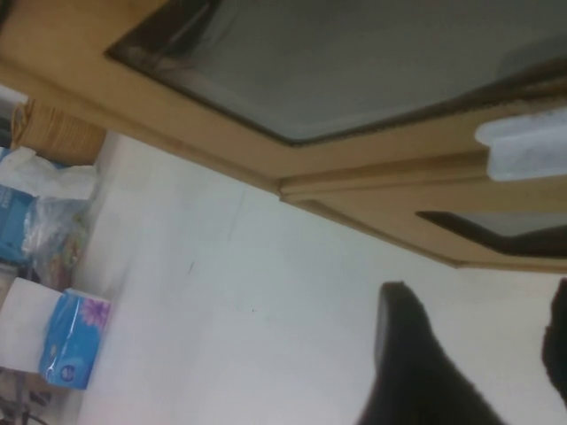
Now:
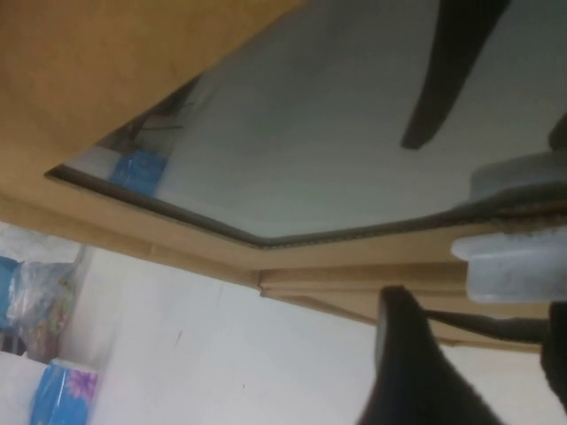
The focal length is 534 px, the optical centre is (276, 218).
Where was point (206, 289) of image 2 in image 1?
[220, 224]
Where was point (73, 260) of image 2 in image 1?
[87, 197]
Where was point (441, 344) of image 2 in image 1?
[448, 271]
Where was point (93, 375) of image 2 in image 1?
[106, 305]
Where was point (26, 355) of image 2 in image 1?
[41, 284]
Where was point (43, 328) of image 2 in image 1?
[57, 261]
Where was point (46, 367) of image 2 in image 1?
[61, 295]
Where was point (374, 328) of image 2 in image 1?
[383, 257]
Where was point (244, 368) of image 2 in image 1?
[255, 297]
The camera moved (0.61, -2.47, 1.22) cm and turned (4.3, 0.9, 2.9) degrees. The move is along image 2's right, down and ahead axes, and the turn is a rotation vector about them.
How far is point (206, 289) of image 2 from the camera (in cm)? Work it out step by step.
Same point in image 1: (220, 224)
Lens distortion: small
With the camera's turn undone = (220, 224) rotated by (-4.3, -0.9, -2.9) degrees = (213, 267)
Disparity in y = 267 - 289 = -22 px
Pixels from centre = 267 - 218 = 49 px
Depth = (focal length * move down - pixels from centre * move ahead) / disparity = (534 * (-2.47) - 49 * 1.22) / (-22) = (-1318.98 - 59.78) / (-22) = -1378.76 / (-22) = 62.7 cm
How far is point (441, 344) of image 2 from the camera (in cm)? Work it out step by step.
Same point in image 1: (448, 271)
Lens distortion: small
With the camera's turn undone = (448, 271) rotated by (-4.3, -0.9, -2.9) degrees = (444, 303)
Disparity in y = 303 - 344 = -41 px
Pixels from centre = 303 - 218 = 85 px
Depth = (focal length * move down - pixels from centre * move ahead) / disparity = (534 * (-2.47) - 85 * 1.22) / (-41) = (-1318.98 - 103.7) / (-41) = -1422.68 / (-41) = 34.7 cm
